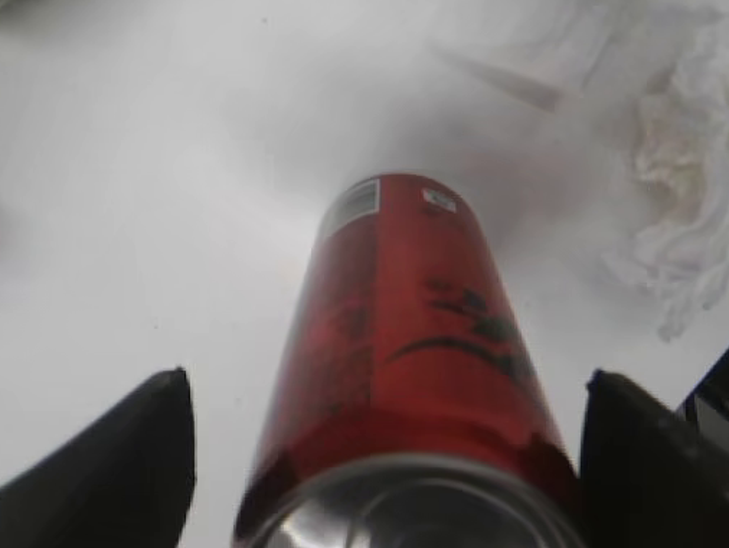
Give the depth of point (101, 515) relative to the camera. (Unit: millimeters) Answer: 88 millimeters.
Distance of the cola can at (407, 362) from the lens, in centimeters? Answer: 11 centimeters.
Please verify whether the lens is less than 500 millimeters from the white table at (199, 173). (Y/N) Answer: Y.
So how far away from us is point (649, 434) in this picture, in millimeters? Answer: 96 millimeters.
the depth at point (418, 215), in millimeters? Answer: 173 millimeters.
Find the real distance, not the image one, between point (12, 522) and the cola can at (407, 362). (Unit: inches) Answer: 2 inches.
